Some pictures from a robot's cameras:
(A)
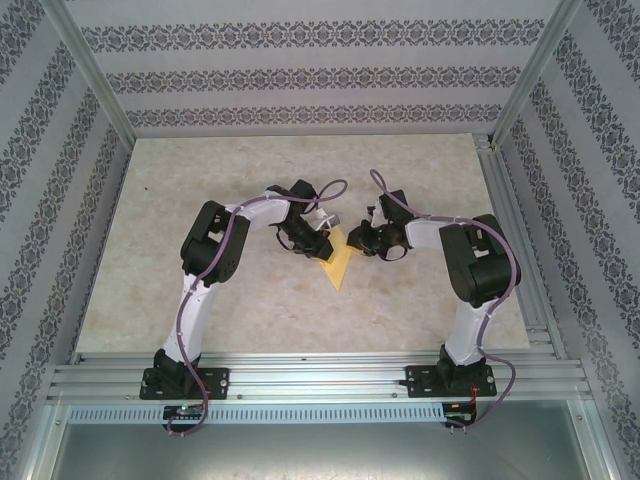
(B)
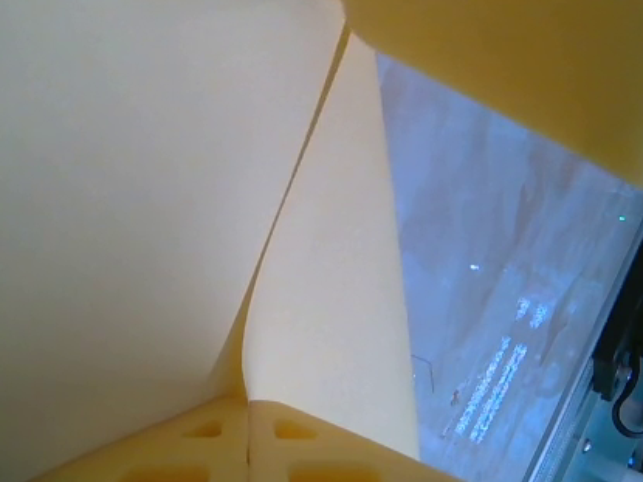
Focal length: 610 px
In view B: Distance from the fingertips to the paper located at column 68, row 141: 2.2 in.
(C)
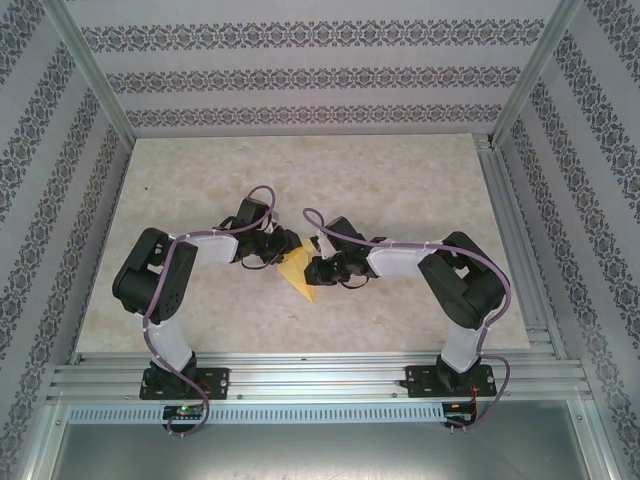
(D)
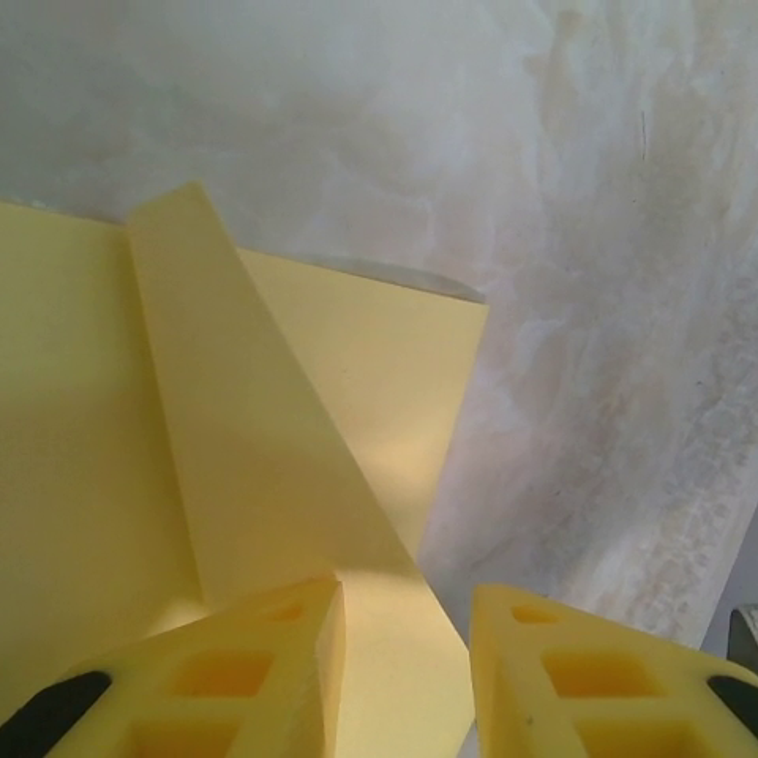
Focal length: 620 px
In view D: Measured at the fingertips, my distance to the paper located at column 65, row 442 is 2.1 in.
